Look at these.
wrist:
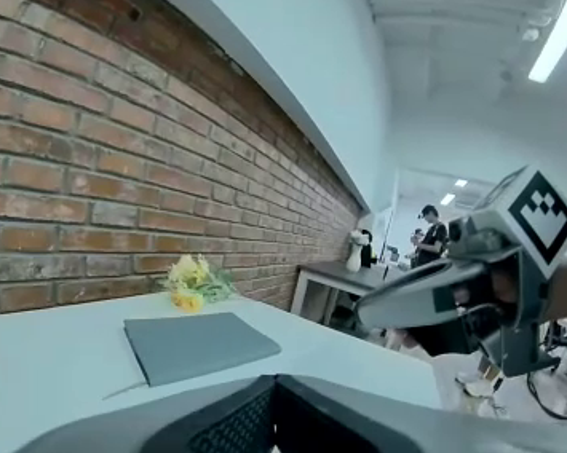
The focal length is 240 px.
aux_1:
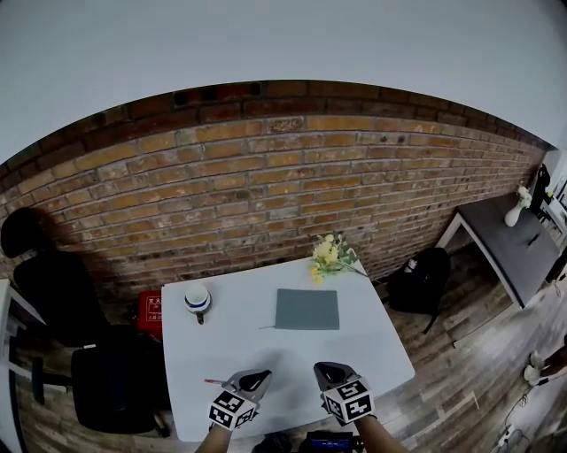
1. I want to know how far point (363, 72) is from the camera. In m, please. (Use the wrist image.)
Somewhere near 1.579 m.
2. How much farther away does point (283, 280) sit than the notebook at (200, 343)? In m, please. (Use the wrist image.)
It's 1.048 m farther away.
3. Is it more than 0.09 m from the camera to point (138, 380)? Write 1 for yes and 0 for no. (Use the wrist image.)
1
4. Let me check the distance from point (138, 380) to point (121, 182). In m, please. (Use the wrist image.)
That's roughly 0.441 m.
